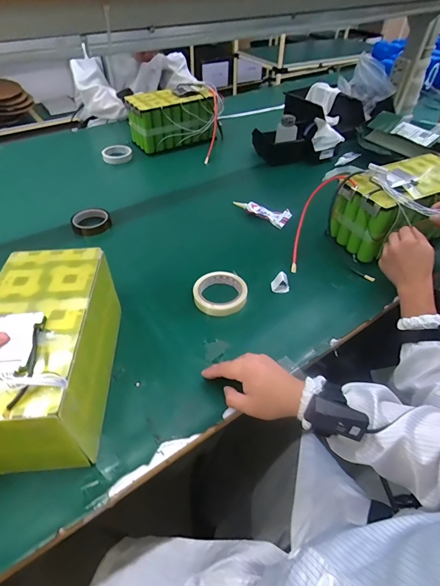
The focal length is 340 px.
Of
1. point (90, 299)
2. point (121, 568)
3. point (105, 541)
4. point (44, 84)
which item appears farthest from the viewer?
point (44, 84)

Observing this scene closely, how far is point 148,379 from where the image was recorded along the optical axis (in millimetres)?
535

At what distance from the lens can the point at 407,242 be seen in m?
0.592

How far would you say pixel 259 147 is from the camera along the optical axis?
101.8 cm

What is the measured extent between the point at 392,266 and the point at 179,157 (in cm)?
75.3

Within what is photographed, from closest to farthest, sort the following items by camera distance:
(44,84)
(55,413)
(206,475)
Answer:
(55,413) → (206,475) → (44,84)

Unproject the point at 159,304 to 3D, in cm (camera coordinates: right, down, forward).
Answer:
(-11.7, 2.2, 65.2)

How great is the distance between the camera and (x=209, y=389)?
518 millimetres

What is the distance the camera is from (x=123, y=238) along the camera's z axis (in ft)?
2.659

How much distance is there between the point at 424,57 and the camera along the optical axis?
37.13 inches

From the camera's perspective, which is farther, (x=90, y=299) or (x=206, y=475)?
(x=206, y=475)

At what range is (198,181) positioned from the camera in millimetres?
1101

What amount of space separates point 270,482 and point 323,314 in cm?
32.7

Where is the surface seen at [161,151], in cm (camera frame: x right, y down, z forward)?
(-18.9, -45.5, 108.9)

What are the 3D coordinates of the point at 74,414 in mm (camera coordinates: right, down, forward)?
(-164, 137, 381)

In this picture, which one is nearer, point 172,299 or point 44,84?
point 172,299

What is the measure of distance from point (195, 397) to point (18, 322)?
0.261 m

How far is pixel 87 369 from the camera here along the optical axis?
0.431 metres

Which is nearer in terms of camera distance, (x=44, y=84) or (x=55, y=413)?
(x=55, y=413)

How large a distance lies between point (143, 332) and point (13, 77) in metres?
2.554

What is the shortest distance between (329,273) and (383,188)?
0.621ft

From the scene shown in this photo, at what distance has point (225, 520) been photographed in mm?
889

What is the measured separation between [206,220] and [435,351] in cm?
54.1
